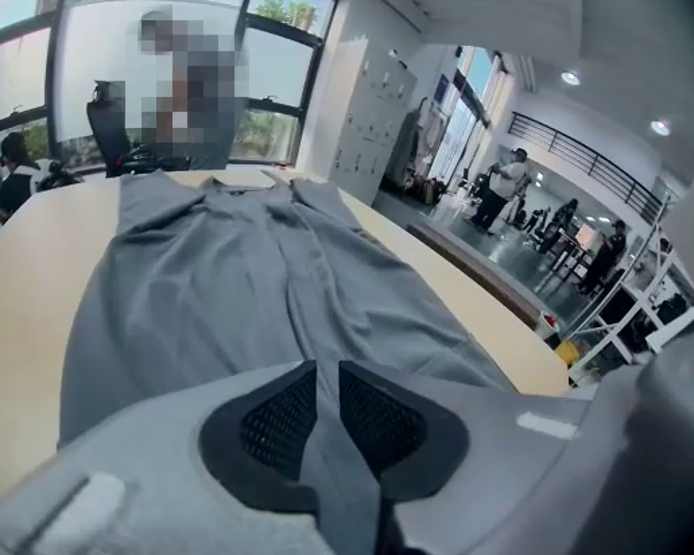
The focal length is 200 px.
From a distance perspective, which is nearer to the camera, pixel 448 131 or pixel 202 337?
pixel 202 337

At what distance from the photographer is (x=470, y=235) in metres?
2.697

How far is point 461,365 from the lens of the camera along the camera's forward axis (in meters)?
0.227

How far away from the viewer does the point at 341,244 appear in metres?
0.351

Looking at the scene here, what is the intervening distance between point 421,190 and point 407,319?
3.440 m

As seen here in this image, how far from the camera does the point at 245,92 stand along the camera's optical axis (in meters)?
1.372

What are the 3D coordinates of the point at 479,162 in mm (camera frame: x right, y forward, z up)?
(4134, 5176, 3418)

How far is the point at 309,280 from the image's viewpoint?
264mm

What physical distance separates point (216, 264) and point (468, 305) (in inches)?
17.26

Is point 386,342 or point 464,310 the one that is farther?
point 464,310

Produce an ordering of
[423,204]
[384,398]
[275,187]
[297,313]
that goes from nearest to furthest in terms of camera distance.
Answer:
[384,398] < [297,313] < [275,187] < [423,204]

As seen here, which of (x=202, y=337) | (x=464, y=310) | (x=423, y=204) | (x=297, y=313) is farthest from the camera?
(x=423, y=204)

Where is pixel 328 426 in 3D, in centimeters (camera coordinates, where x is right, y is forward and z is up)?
(-1.3, 15.0, -12.5)

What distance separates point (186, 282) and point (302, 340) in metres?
0.148

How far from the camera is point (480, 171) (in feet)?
17.629

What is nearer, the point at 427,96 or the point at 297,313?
the point at 297,313

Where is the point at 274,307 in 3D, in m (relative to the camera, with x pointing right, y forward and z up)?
(-0.078, 0.210, -0.034)

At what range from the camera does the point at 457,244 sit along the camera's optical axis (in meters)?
2.284

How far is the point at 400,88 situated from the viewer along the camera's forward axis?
1.601 metres

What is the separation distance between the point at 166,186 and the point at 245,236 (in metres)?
0.289

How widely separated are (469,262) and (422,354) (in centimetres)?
222.2

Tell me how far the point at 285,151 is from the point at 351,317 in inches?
104.22

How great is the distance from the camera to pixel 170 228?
0.797 feet
